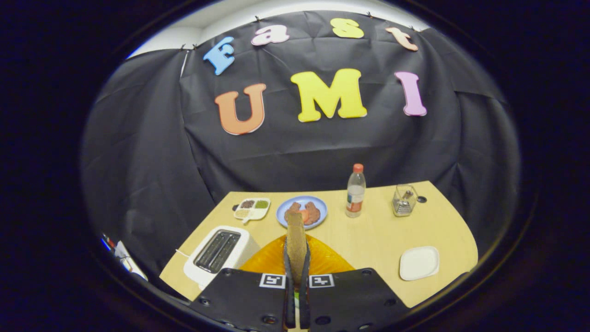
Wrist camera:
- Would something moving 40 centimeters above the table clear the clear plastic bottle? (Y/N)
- Y.
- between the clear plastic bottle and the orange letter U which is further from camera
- The orange letter U.
